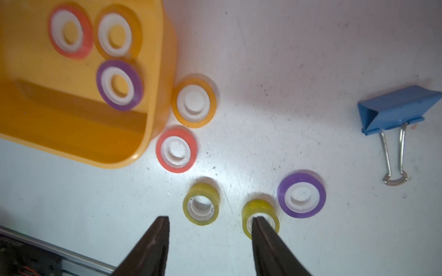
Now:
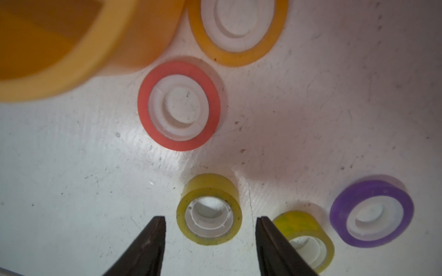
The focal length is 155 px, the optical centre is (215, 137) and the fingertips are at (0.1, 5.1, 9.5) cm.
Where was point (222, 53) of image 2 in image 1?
[191, 122]
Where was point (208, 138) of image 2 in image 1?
[193, 163]
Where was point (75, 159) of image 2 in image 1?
[128, 185]
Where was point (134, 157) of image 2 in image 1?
[158, 179]
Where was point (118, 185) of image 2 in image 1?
[151, 197]
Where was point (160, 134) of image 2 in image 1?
[168, 166]
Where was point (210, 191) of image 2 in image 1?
[197, 192]
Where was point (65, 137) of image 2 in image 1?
[123, 174]
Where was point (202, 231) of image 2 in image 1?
[199, 217]
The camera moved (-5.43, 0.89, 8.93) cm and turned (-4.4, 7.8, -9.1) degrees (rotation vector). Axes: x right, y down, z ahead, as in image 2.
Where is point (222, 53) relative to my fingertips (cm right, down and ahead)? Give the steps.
Same point in image 1: (191, 122)
Lens distortion: small, but non-square pixels can throw off triangulation
Estimated depth: about 9.1 cm
Right of the camera: about 0.4 cm
Down from the camera: about -4.6 cm
Offset = (right, down, depth) - fingertips = (0.4, -4.6, 9.1) - (0.1, 5.1, 9.5) = (0.3, -9.7, -0.4) cm
Would the fingertips close on that exact spot? no
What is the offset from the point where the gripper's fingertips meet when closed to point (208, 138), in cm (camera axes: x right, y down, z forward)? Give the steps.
Same point in image 1: (193, 163)
Lens distortion: small
With the camera's turn undone = (193, 163) rotated by (4.4, -7.8, 9.1) degrees = (168, 146)
Shift in x = 168 - 208 = -40 px
Pixels from centre = 168 - 215 = -47 px
Depth = (focal length * move right - pixels from centre * move ahead) / shift = (155 * (-5.43) - (-47) * 8.93) / (-40) = (-841.65 - (-419.71)) / (-40) = -421.94 / (-40) = 10.5 cm
Right of the camera = (x - centre x) * depth / focal length = (208 - 215) * 10.5 / 155 = -0.5 cm
Down from the camera = (y - centre y) * depth / focal length = (138 - 137) * 10.5 / 155 = 0.1 cm
Offset = (right, down, depth) - fingertips = (-0.5, 0.1, 10.5) - (0.1, 5.1, 9.5) = (-0.6, -5.0, 1.0) cm
Would the fingertips close on that exact spot? no
